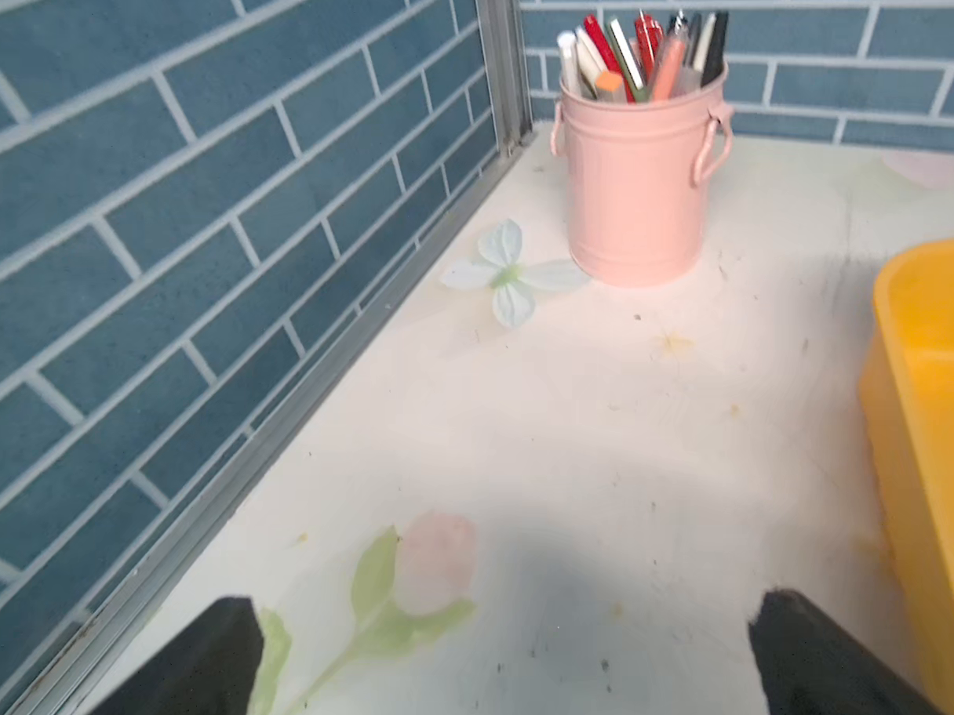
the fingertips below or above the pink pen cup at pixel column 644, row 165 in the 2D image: below
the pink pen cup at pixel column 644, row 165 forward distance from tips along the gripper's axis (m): 0.232
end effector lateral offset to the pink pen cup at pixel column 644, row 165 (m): 0.077 to the right
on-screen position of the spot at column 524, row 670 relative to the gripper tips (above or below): below
